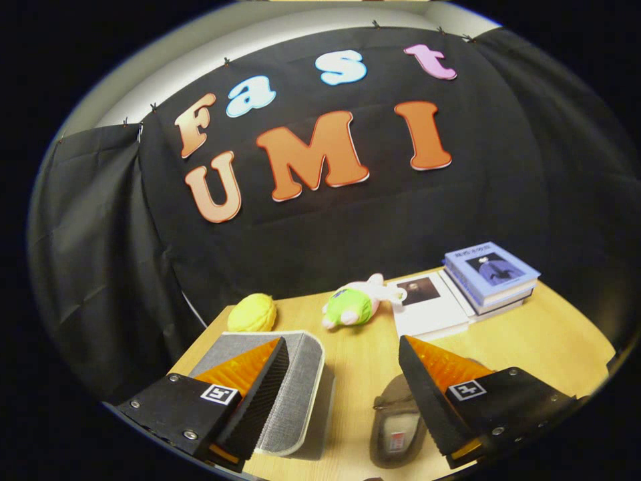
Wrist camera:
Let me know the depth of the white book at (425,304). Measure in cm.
46.3 centimetres
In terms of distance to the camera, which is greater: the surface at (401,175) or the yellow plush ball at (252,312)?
The surface at (401,175)
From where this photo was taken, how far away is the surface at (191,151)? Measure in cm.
80.1 centimetres
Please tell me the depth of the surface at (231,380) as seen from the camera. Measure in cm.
8.3 centimetres
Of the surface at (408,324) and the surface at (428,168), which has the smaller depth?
The surface at (408,324)
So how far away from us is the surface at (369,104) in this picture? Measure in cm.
62.2 centimetres
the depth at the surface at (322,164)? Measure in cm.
72.4 centimetres
